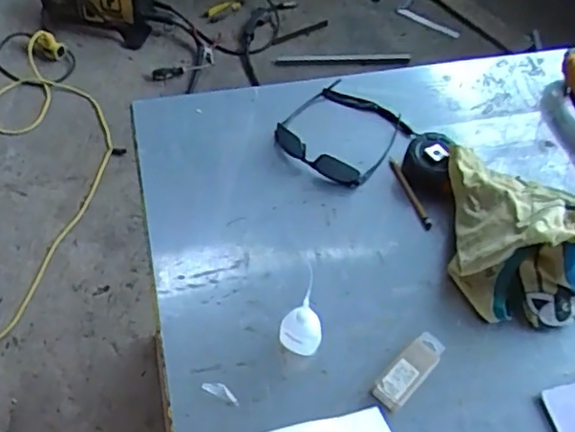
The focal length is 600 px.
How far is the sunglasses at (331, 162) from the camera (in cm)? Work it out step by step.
Opposite edges: (297, 108), (383, 160)
True size ≈ 14.2 cm
Apparent size = √((383 - 297)² + (160 - 108)²) = 100 px
Depth = focal length · true size / apparent size = 600 · 14.2 / 100 = 85.2 cm
